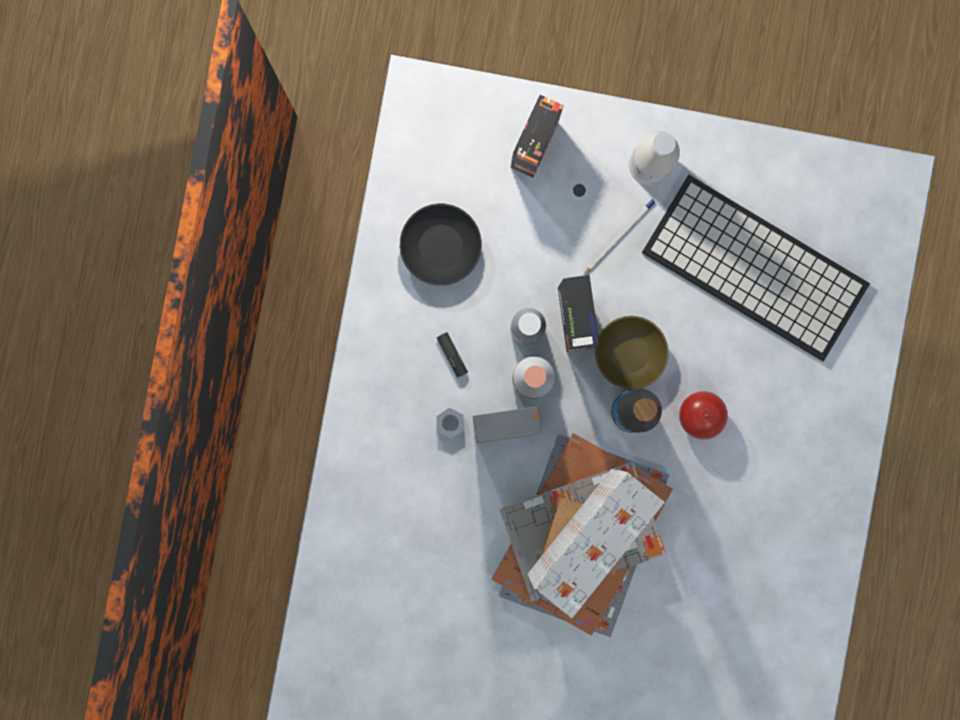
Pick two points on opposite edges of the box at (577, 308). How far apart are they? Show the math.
Actual size ≈ 9.6 cm
Edges: (573, 277), (583, 349)
Size in pixels = √((583 − 573)² + (349 − 277)²) = 73 px
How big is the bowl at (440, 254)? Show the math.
Actual size ≈ 11.6 cm
Edges: (440, 203), (440, 285)
Size in pixels = 285 − 203 = 82 px
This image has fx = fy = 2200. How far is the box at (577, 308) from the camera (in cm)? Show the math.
Depth = focal length × actual size ÷ size in pixels = 2200 × 9.6 ÷ 73 = 289.3 cm
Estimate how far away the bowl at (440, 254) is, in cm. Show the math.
Depth = focal length × actual size ÷ size in pixels = 2200 × 11.6 ÷ 82 = 311.2 cm
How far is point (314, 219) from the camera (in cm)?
406.8
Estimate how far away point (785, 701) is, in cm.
311.5
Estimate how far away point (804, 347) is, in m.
3.119
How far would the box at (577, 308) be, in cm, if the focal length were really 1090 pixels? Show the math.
Depth = focal length × actual size ÷ size in pixels = 1090 × 9.6 ÷ 73 = 143.3 cm
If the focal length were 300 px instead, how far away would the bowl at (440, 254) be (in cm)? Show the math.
Depth = focal length × actual size ÷ size in pixels = 300 × 11.6 ÷ 82 = 42.4 cm
